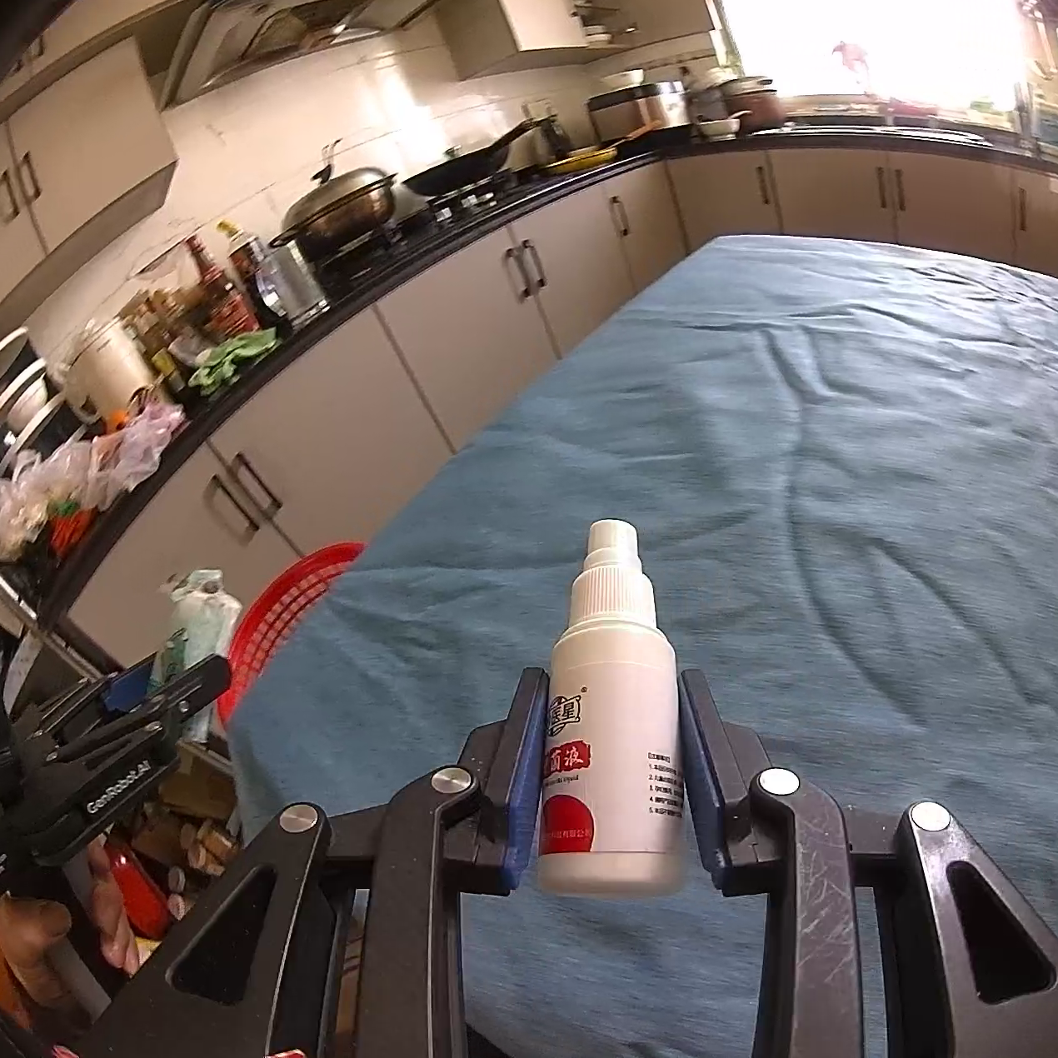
Q1. is the spray bottle left or right of the blue cloth at (956, 518) in this picture?
a) left
b) right
A1. a) left

Q2. In the image, to move the blue cloth at (956, 518) to the spray bottle, is the direction down or up?
a) down
b) up
A2. a) down

Q3. depth check: moving the blue cloth at (956, 518) to the spray bottle, does it go closer to the camera or farther from it?
a) farther
b) closer
A3. b) closer

Q4. width of the spray bottle more than 0.06 m?
a) Yes
b) No
A4. b) No

